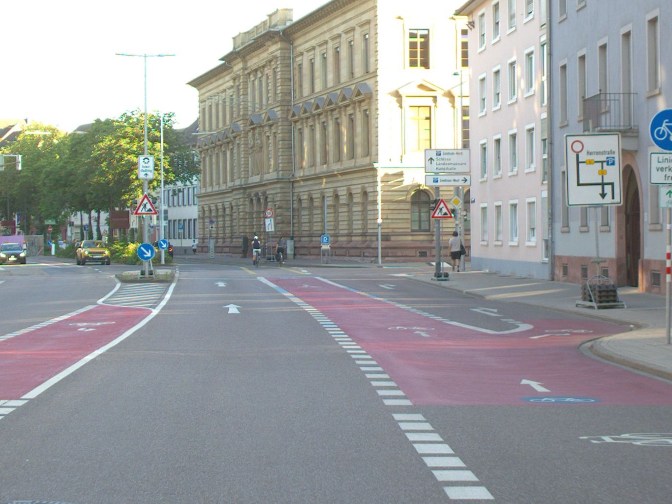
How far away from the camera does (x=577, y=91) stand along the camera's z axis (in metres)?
54.7

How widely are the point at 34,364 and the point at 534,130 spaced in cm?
4344

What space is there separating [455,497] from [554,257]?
49.3 metres

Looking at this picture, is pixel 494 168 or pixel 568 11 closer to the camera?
pixel 568 11

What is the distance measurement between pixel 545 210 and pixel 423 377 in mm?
42936

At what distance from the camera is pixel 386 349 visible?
22.9 meters

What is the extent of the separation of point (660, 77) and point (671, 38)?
3.66 ft

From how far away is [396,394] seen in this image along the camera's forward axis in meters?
16.3

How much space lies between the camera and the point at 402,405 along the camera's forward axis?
15222 millimetres

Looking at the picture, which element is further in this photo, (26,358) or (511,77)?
(511,77)

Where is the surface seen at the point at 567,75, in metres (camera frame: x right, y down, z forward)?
(7.74, -5.85, 56.07)

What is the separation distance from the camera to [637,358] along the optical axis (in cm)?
2091

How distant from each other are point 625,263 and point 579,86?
8.94m

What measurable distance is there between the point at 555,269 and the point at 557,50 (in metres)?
7.55

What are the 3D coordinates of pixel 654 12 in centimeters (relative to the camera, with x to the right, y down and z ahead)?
(838, -624, 4419)

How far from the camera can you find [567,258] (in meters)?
56.2

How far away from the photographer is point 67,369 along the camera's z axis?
19029 millimetres

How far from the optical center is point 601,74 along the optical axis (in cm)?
5188

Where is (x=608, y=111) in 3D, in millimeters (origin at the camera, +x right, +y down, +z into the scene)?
(7365, -3771, 45323)

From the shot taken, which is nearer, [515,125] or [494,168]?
[515,125]

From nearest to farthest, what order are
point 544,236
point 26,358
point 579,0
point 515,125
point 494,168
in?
point 26,358
point 579,0
point 544,236
point 515,125
point 494,168

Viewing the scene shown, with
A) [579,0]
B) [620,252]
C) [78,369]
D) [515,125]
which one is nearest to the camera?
[78,369]

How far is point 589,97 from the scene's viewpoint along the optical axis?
5270cm
